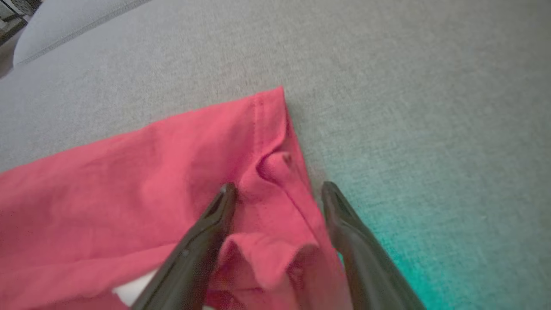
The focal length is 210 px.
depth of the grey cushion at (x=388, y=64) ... 12.4 cm.
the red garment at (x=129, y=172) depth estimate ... 11.3 cm.
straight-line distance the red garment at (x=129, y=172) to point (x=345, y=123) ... 11.9 cm.
